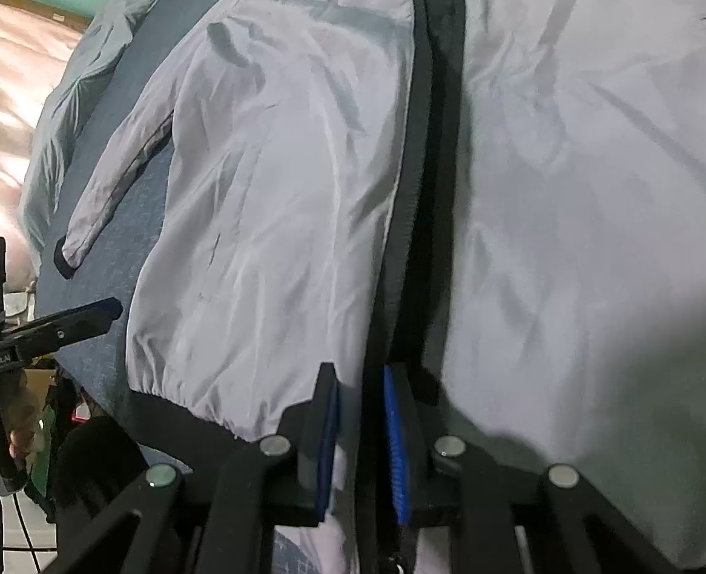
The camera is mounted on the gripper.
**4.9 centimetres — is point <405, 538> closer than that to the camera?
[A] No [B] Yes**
[A]

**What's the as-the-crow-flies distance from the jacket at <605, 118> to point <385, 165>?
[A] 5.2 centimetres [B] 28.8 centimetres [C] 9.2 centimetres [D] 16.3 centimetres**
[C]

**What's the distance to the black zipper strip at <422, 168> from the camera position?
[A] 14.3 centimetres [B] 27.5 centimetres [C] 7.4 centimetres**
[A]

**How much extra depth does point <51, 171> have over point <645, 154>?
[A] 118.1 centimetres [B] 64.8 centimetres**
[B]

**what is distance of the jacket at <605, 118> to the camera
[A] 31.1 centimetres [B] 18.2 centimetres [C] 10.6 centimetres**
[C]

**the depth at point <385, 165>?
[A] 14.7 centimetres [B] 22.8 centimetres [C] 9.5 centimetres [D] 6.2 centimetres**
[A]

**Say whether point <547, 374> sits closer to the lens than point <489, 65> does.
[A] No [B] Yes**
[B]

